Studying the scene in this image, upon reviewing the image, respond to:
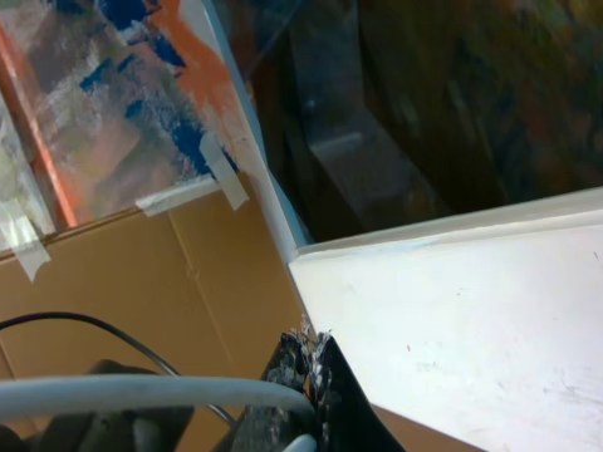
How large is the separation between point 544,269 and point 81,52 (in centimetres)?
99.9

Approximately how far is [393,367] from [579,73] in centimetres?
170.0

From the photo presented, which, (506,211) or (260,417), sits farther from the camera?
(506,211)

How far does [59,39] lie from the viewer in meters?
0.895

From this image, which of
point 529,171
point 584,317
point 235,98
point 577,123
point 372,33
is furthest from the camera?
point 577,123

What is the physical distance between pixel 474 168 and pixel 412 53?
441mm

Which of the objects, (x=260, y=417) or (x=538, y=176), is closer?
(x=260, y=417)

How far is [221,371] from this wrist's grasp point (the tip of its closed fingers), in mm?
904

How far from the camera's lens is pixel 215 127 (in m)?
1.014

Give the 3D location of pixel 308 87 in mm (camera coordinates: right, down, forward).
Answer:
(20, -394, 1154)

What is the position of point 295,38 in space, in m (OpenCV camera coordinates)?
(-0.016, -0.542, 1.169)

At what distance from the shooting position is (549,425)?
53.2cm

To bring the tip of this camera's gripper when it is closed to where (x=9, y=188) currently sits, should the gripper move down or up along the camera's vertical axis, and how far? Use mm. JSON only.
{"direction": "up", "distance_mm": 109}

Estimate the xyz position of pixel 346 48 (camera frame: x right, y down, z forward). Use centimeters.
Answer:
(13.7, -54.4, 124.2)

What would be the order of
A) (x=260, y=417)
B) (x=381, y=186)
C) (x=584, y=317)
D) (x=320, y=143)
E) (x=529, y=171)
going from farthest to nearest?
(x=529, y=171) → (x=381, y=186) → (x=320, y=143) → (x=584, y=317) → (x=260, y=417)

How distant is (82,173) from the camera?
0.872 m

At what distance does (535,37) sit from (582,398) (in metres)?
1.669

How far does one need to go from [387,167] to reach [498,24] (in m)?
0.868

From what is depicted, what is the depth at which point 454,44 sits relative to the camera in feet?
4.759

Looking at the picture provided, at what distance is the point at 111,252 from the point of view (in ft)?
2.820

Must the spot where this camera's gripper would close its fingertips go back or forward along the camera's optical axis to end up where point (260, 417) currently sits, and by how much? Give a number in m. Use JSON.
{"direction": "back", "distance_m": 0.030}

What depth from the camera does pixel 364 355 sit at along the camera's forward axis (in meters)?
0.871

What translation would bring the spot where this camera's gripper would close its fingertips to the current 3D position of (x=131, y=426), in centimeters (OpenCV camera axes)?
(-8.9, 7.1, 11.8)

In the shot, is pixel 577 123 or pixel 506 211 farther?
pixel 577 123

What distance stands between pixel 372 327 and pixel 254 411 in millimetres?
775

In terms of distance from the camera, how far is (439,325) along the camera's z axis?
2.120 ft

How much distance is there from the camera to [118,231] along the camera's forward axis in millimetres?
872
